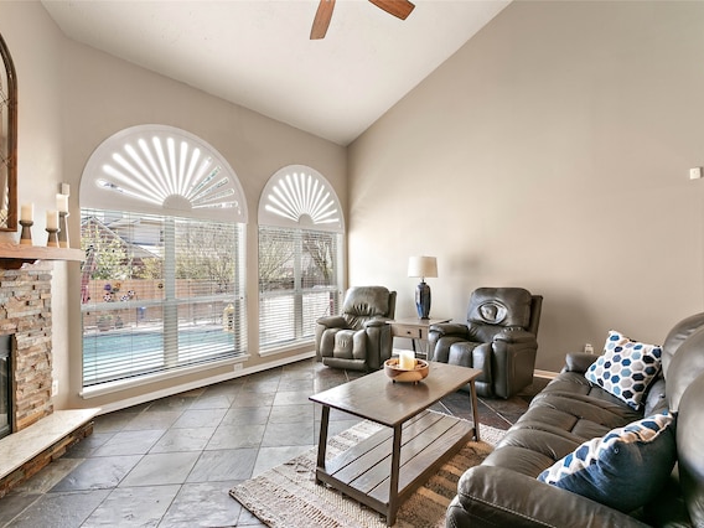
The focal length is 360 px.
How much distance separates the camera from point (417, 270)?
4312mm

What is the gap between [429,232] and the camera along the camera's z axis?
4807 mm

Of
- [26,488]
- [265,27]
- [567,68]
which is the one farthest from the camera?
[567,68]

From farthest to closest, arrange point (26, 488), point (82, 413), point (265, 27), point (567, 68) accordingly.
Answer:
point (567, 68) → point (265, 27) → point (82, 413) → point (26, 488)

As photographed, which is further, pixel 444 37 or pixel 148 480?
pixel 444 37

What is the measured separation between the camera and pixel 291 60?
3.70 metres

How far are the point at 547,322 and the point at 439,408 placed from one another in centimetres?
170

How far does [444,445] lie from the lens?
2.27m

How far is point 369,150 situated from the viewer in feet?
17.8

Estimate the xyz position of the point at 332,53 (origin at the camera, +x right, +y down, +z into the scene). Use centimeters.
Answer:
(-21, -225, 380)

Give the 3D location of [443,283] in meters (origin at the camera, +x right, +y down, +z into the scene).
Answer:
(1.18, 0.25, 4.69)

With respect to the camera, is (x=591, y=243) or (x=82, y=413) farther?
(x=591, y=243)

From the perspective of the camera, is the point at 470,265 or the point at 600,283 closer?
the point at 600,283

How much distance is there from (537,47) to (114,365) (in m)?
5.42

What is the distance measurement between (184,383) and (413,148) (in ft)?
13.3

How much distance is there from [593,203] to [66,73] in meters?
5.02

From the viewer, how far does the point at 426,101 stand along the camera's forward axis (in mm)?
4809

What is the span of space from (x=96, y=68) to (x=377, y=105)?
3300 millimetres

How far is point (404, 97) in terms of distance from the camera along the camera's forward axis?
5.02 m

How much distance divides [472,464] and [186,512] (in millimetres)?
1686

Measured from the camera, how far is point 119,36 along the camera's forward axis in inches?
117

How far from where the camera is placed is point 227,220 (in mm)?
4008

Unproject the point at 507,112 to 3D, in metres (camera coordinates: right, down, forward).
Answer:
(1.79, -1.75, 4.18)
